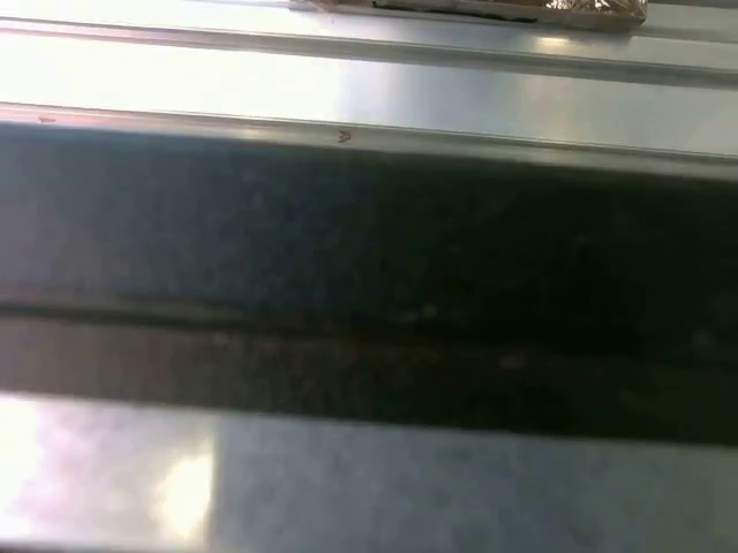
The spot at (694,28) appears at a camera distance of 20.5 cm.
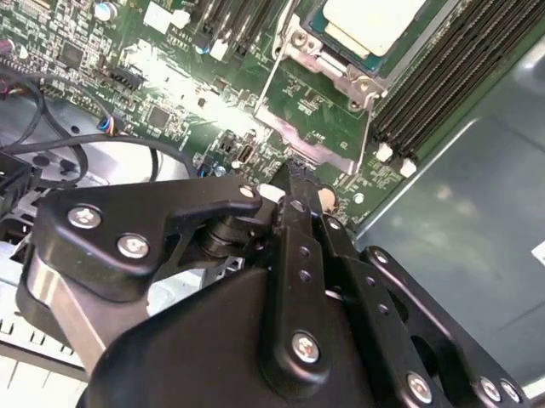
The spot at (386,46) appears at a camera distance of 18.3 cm.
